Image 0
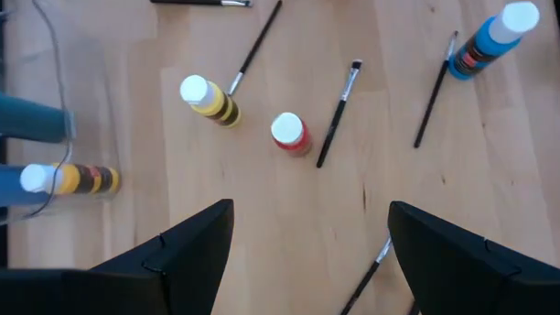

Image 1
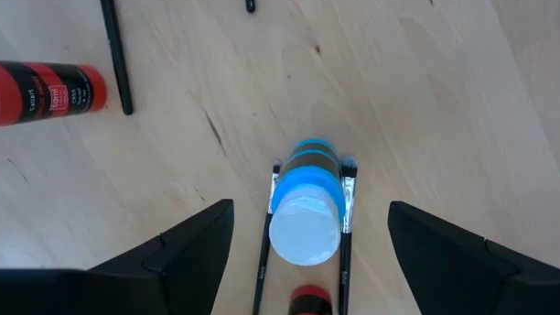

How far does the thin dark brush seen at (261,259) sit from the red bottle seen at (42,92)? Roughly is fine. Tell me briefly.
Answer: Estimated: 17cm.
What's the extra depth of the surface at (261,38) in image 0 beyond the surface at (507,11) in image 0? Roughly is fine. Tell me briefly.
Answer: Estimated 14cm.
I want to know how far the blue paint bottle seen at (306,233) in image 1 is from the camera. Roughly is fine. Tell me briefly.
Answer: It's roughly 11cm from the lens.
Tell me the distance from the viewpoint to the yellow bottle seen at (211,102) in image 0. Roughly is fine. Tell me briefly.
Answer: 29cm, roughly.
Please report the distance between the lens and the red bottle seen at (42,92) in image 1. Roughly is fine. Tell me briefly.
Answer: 16cm.
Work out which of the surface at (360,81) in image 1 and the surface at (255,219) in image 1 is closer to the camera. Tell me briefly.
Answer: Looks like the surface at (360,81) in image 1.
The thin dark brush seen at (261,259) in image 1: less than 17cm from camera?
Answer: No
